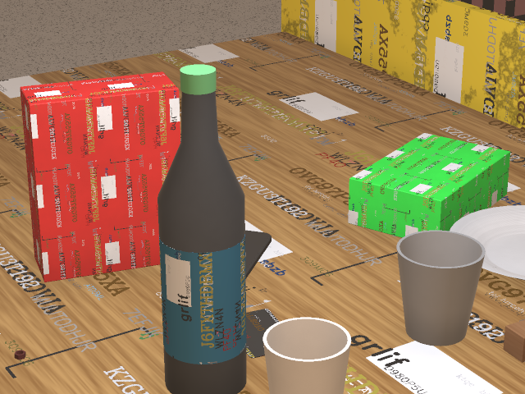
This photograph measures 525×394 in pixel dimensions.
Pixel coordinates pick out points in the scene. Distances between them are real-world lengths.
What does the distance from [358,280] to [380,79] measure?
72.4cm

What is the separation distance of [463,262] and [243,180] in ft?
1.451

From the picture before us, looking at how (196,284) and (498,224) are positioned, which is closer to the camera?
(196,284)

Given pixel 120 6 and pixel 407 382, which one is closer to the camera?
pixel 407 382

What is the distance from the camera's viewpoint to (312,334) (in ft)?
3.348

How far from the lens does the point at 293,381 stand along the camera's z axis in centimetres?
96.6

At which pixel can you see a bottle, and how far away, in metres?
(202,252), 1.028 metres

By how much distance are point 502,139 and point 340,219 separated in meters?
0.367

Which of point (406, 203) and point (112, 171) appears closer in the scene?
point (112, 171)

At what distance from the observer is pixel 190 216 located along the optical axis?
101.5 centimetres

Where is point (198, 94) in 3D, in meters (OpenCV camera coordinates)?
(-0.053, -0.085, 0.997)

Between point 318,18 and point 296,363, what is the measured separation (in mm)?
1263

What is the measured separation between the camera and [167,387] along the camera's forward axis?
3.628ft

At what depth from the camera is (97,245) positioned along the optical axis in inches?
51.55

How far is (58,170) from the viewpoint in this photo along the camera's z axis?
4.140ft

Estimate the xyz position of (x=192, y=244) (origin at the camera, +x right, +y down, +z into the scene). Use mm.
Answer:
(-60, 40, 1025)

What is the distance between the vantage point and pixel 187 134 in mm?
1013

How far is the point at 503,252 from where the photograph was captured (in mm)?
1361
